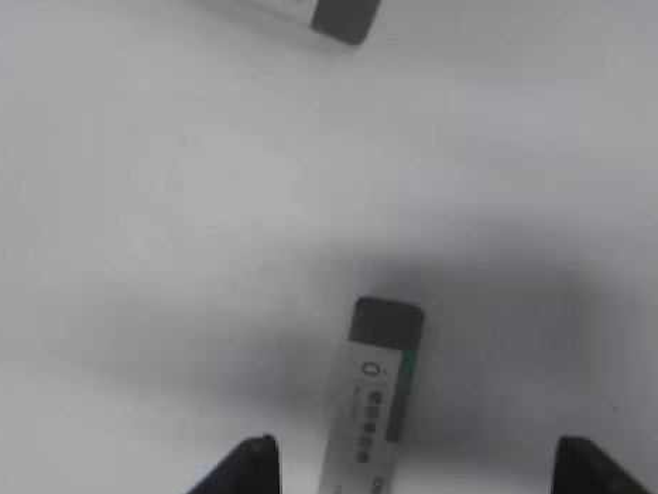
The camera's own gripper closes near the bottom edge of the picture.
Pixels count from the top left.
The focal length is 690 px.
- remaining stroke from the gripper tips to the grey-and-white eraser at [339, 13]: 4.5 centimeters
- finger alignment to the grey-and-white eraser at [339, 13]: 1.4 centimeters left, 7.7 centimeters up
